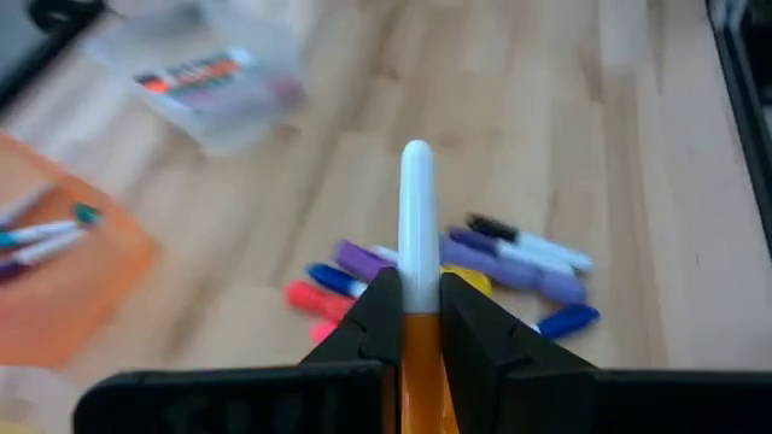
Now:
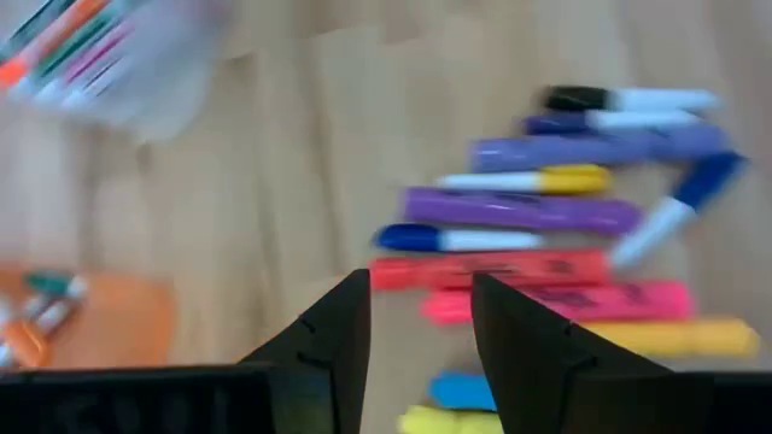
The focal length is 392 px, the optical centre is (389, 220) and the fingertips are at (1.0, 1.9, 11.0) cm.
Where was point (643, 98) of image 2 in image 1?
[538, 243]
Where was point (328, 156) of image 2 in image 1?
[310, 205]
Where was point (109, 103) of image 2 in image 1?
[196, 122]
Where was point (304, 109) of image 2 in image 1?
[312, 171]
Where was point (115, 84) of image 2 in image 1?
[205, 112]
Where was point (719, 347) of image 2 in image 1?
out of view
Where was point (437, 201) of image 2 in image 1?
[359, 258]
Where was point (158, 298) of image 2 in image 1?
[146, 251]
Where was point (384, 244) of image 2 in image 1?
[312, 274]
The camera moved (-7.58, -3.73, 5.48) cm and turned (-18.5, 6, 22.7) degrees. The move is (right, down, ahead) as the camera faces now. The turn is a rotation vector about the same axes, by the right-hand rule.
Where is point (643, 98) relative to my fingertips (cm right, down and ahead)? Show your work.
Match in image 1: (538, 243)
Lens distortion: small
With the camera's turn undone = (538, 243) rotated by (18.5, -6, -22.7) degrees = (472, 65)
Disparity in x = 472 - 643 = -171 px
Pixels from centre = 472 - 389 = 83 px
Depth = (focal length × move right - pixels from centre × move ahead) / disparity = (392 × (-7.58) - 83 × 5.48) / (-171) = (-2971.36 - 454.84) / (-171) = -3426.2 / (-171) = 20.0 cm
Right of the camera ≈ 13.1 cm
Down from the camera ≈ -6.3 cm
Offset = (right, down, depth) - fingertips = (13.1, -6.3, 20.0) - (1.0, 1.9, 11.0) = (12.1, -8.2, 9.0) cm
Between the fingers? no
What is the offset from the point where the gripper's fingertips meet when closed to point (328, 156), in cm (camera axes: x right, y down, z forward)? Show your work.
Match in image 1: (310, 205)
Lens distortion: small
With the camera's turn undone = (310, 205) rotated by (18.5, -6, -22.7) degrees = (236, 117)
Disparity in x = 236 - 328 = -92 px
Pixels from centre = 236 - 389 = -153 px
Depth = (focal length × move right - pixels from centre × move ahead) / disparity = (392 × (-7.58) - (-153) × 5.48) / (-92) = (-2971.36 - (-838.44)) / (-92) = -2132.92 / (-92) = 23.2 cm
Right of the camera = (x - centre x) × depth / focal length = (328 - 389) × 23.2 / 392 = -3.6 cm
Down from the camera = (y - centre y) × depth / focal length = (156 - 220) × 23.2 / 392 = -3.8 cm
Offset = (right, down, depth) - fingertips = (-3.6, -3.8, 23.2) - (1.0, 1.9, 11.0) = (-4.6, -5.7, 12.2) cm
Between the fingers? no
